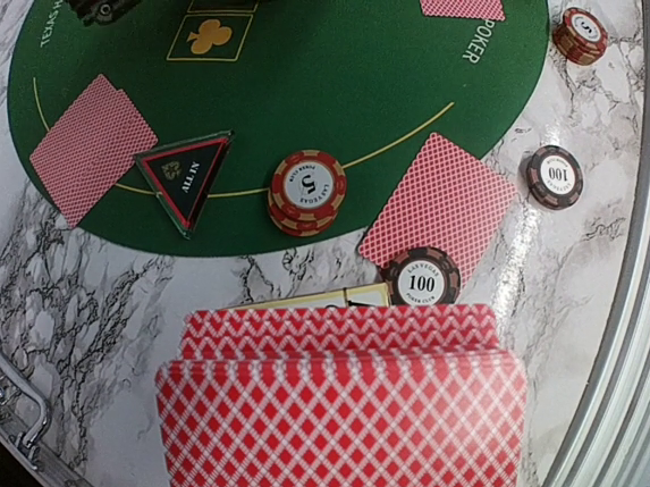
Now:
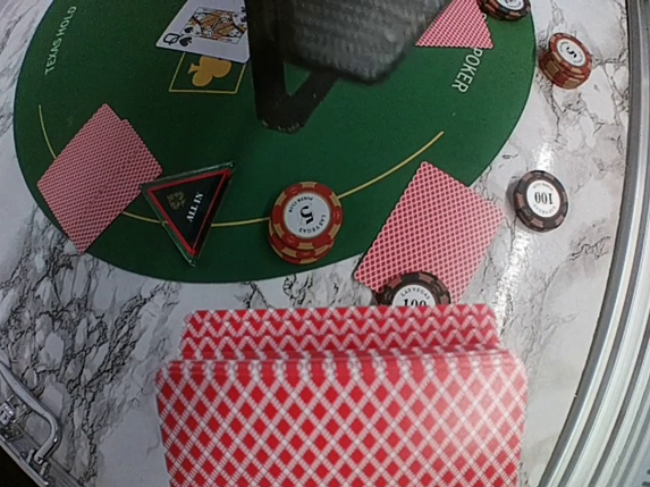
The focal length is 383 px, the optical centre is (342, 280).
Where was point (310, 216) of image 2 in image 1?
[312, 185]
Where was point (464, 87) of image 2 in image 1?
[475, 59]
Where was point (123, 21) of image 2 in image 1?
out of view
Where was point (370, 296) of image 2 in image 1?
[375, 272]
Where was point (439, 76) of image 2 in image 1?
[449, 46]
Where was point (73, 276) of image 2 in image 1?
[64, 251]
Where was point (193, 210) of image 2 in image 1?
[189, 180]
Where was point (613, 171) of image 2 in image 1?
[628, 151]
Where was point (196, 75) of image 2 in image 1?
[195, 43]
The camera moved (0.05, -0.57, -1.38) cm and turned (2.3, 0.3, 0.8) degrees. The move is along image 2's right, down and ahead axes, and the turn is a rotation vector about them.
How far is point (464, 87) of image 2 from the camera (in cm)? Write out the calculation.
In image 1: (475, 59)
Lens distortion: too large to triangulate
Depth by eye ~ 23.8 cm
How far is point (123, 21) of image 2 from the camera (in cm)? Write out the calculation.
In image 1: out of view, so can't triangulate
Depth by eye ~ 24.9 cm
